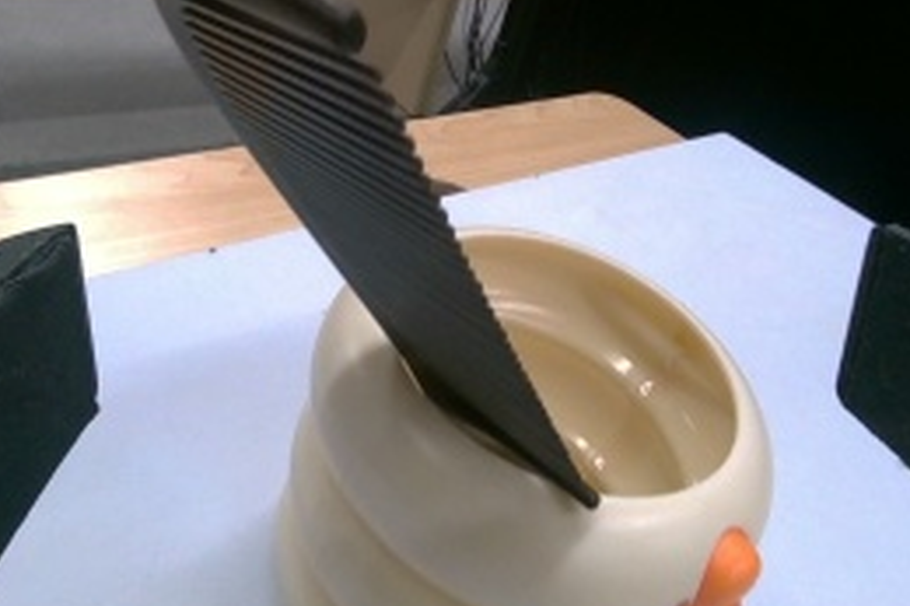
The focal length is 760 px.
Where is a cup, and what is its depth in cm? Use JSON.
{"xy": [519, 516], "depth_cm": 13.2}
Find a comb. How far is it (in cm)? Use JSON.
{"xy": [344, 176], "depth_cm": 8.8}
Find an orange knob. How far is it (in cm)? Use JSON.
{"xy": [722, 586], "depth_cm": 13.6}
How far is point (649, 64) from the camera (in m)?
1.373
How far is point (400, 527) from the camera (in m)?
0.142
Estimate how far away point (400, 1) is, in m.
1.767
